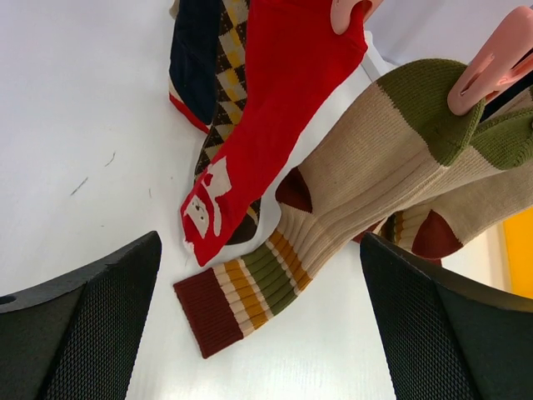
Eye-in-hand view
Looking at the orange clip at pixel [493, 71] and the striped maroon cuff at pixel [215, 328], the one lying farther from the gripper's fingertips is the striped maroon cuff.
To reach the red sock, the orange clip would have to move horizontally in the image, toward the left.
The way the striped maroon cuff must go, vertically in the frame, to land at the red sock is up.
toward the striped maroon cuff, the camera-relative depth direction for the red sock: farther
